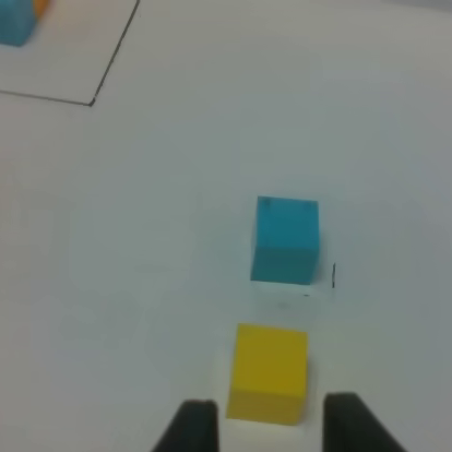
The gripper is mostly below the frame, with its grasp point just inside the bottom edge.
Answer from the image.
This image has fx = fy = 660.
By how much should the gripper move forward to bring its tips level with the yellow cube located at <270, 366>?
1: 418 millimeters
2: 211 millimeters
3: 106 millimeters
2

Is the yellow cube located at <270, 366> within 50 millimeters of the gripper's line of approach?
1: No
2: Yes
1

The small matte light blue cube located at <287, 234>, left or right of the fingertips, and how much?
1: 28 millimeters to the left
2: 28 millimeters to the right
2

How far forward of the tool tip is the small matte light blue cube located at <287, 234>, along the tool axis?
1: 154 millimeters
2: 44 millimeters
3: 290 millimeters
4: 82 millimeters
3

